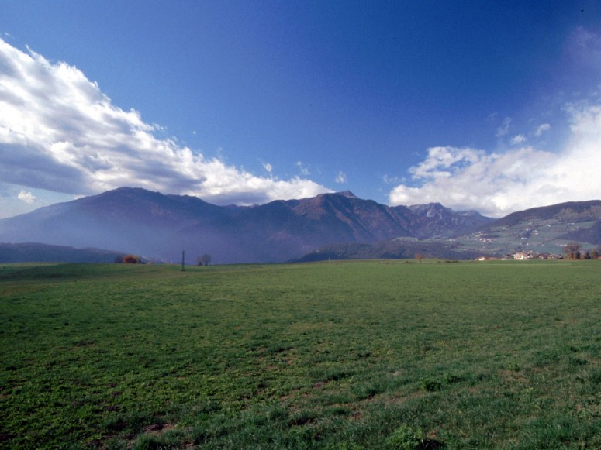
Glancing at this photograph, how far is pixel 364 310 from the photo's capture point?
29001 mm

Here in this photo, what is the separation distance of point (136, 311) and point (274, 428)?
26.6 meters

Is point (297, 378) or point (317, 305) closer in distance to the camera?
point (297, 378)

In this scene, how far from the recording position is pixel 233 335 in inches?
795

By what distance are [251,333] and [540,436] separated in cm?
1748

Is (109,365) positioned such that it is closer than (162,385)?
No

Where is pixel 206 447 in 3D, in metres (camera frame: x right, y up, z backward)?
(-2.12, -5.15, -7.40)

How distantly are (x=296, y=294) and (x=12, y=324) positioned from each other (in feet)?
90.4

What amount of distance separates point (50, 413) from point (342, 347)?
12.0m

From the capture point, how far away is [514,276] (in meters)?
64.5

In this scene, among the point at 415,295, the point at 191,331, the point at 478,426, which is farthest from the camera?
the point at 415,295

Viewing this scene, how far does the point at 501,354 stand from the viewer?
1283 cm

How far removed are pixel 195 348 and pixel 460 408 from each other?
46.0 feet

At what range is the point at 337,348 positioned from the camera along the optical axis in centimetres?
1657

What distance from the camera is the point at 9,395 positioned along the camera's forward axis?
455 inches

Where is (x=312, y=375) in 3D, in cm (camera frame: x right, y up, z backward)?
(57, -611, -1261)

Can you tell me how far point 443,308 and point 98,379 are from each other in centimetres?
2665

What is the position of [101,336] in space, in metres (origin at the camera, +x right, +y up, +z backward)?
(-12.23, -6.99, -20.49)

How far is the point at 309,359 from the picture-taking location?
48.6 feet

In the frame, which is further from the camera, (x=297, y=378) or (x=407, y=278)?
(x=407, y=278)

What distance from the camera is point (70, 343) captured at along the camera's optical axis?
1879 centimetres

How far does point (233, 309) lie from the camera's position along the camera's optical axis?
31175 mm

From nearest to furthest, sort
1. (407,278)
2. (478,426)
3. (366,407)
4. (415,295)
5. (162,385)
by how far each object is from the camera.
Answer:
(478,426) < (366,407) < (162,385) < (415,295) < (407,278)
